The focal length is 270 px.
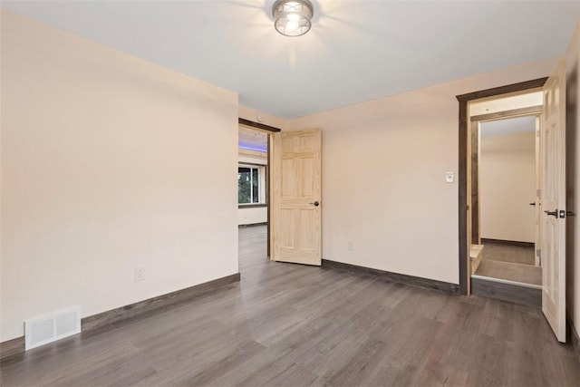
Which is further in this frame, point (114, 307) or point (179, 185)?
point (179, 185)

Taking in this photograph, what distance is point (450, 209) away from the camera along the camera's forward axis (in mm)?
3021

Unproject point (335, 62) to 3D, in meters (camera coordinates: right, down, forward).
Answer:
(0.44, -1.24, 2.57)

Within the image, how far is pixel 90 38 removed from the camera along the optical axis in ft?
7.19

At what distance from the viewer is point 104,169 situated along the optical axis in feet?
7.54

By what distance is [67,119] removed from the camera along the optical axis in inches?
83.0

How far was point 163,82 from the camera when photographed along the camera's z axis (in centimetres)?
268

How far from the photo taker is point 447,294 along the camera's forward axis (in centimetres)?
298

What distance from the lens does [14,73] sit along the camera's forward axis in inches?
74.3

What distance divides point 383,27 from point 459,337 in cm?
243

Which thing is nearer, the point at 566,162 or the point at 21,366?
the point at 21,366

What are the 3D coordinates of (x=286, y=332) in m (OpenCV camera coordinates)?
(-0.03, 1.11, 2.16)

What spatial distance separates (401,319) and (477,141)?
3.28 metres

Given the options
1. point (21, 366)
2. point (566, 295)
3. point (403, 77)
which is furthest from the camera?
point (403, 77)

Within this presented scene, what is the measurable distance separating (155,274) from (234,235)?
1.01m

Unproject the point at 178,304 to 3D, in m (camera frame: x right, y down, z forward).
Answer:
(-1.12, 1.12, 2.73)

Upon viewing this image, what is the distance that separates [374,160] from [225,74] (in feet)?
7.04

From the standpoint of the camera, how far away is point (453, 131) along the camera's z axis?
3018 mm

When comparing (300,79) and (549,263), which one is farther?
(300,79)

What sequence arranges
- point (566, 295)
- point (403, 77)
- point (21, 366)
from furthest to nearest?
point (403, 77), point (566, 295), point (21, 366)

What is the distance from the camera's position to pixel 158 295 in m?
2.65

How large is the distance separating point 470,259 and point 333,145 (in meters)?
2.27

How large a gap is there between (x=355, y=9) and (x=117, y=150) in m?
2.21
